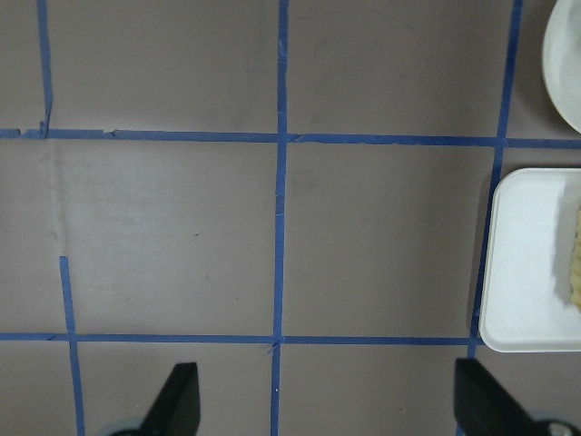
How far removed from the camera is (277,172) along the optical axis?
466 mm

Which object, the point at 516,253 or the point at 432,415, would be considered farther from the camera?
the point at 432,415

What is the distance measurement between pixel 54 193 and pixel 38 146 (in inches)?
2.04

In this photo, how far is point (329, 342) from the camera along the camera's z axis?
1.688 ft

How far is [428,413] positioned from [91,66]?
56.8cm

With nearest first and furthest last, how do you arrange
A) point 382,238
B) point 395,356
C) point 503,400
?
point 503,400
point 382,238
point 395,356

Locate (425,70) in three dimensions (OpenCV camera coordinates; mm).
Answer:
(140, -155, 444)

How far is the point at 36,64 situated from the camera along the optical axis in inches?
17.12

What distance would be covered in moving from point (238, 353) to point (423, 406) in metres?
0.245

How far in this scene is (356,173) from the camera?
1.534 feet

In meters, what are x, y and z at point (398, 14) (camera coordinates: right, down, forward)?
(0.109, -0.207, 0.431)

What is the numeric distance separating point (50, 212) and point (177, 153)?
159 mm

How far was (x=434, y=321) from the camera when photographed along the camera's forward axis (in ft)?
1.672

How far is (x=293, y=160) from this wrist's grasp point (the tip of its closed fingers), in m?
0.326

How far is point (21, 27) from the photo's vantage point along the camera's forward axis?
42.7cm

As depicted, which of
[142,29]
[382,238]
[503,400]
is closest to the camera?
[503,400]

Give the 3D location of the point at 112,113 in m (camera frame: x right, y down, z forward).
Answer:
(-0.191, -0.111, 0.448)

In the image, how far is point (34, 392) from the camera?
0.525 m

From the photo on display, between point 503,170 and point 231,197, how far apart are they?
0.996 ft

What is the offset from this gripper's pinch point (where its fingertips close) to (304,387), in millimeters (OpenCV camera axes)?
(3, 154, 367)

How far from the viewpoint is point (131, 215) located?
0.474 metres

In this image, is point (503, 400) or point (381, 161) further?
point (381, 161)

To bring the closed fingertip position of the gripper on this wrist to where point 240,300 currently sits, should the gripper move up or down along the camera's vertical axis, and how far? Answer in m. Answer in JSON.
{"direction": "down", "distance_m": 0.040}

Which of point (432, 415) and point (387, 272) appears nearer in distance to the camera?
point (387, 272)

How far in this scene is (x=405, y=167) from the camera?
467 mm

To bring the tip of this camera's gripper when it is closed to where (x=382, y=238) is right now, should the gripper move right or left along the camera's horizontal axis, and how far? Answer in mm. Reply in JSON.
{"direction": "right", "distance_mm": 92}

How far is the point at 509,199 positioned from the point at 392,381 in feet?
0.852
